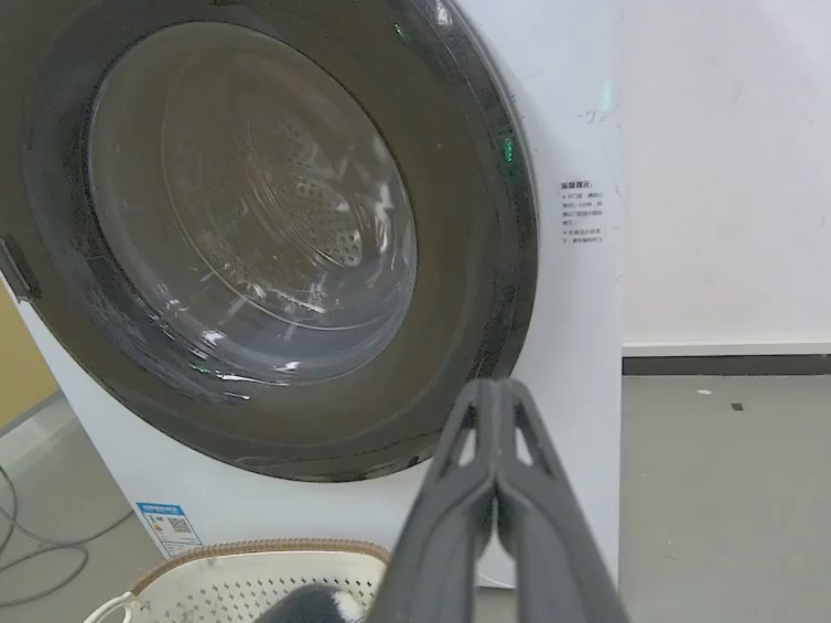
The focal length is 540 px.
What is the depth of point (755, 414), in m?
0.91
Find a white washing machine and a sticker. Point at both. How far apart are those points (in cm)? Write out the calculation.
White washing machine: at (284, 163), depth ≈ 45.4 cm
Sticker: at (583, 196), depth ≈ 38.7 cm
Gap in the image plane ≈ 24.5 cm
Depth gap = 45.4 - 38.7 = 6.7 cm
Straight-line distance = √(gap in the image plane² + depth gap²) = √(24.5² + 6.7²) = 25.4 cm
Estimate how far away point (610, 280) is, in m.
0.41
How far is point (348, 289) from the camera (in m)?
0.51
